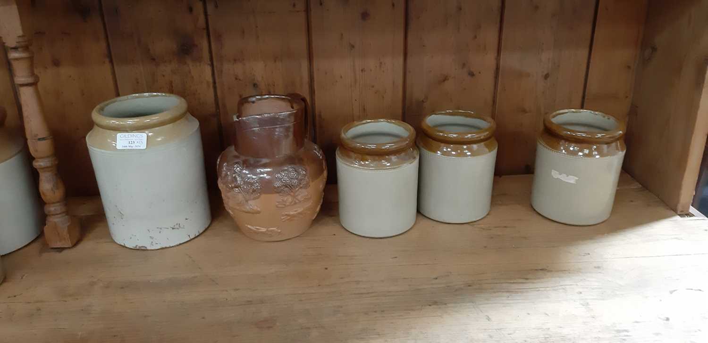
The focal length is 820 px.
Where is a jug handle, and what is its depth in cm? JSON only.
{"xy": [307, 116], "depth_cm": 140.2}
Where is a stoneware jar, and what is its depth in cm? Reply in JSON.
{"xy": [150, 170], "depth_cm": 130.2}
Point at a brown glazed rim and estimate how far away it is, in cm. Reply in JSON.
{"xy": [141, 119], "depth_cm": 128.0}
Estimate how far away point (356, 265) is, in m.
1.32
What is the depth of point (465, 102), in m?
1.54
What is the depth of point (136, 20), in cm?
141.9
